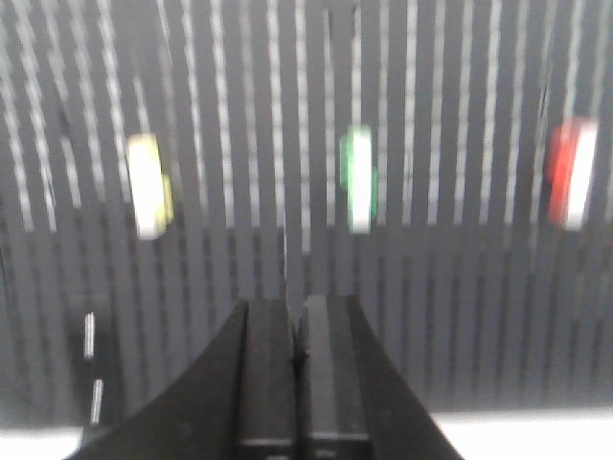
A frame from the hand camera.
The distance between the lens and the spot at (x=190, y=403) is 7.2 cm.
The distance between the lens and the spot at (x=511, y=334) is 31.7 cm.
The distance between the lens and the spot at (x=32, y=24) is 27.8 cm.
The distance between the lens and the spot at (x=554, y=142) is 29.3 cm.
